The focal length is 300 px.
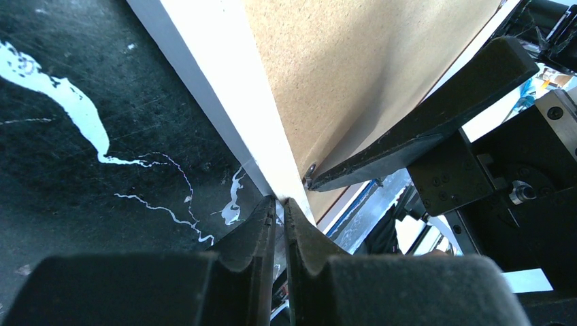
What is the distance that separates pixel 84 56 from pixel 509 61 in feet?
0.523

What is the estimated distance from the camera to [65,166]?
0.074 metres

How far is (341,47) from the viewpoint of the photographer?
12.7cm

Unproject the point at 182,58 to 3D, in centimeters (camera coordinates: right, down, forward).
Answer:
(-2.3, -2.5, 6.8)

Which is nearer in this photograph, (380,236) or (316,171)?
(316,171)

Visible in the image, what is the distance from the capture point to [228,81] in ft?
0.248

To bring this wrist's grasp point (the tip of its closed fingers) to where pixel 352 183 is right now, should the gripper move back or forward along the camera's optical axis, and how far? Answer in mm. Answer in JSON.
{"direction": "forward", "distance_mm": 42}

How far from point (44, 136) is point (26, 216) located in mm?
24

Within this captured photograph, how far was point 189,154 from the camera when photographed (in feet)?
0.346

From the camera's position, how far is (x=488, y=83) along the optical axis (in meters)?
0.135

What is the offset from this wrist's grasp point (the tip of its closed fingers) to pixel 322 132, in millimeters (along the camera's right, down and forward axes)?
(23, -36, 10)

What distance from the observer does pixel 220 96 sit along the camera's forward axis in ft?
0.250

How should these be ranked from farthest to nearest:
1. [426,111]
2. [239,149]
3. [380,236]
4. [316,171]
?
[380,236] → [316,171] → [426,111] → [239,149]

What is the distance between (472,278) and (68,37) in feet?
0.262

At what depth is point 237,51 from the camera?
72 mm

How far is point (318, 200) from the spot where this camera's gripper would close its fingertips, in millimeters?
84

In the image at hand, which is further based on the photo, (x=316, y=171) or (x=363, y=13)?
(x=316, y=171)

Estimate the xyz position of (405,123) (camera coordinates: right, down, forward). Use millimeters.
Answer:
(65, -23, 157)

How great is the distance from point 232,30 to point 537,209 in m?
0.163

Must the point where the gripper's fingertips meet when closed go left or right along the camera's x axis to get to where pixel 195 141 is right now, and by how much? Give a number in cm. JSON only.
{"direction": "left", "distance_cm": 2.9}

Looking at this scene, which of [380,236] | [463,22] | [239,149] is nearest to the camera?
[239,149]

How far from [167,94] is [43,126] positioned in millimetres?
30

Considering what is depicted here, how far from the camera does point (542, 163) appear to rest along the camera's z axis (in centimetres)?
14.8

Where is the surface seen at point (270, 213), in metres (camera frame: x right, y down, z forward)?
(-0.005, 0.020, 0.121)

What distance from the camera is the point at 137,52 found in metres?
0.071

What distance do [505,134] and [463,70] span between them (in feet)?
0.156

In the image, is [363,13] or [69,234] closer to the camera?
[69,234]
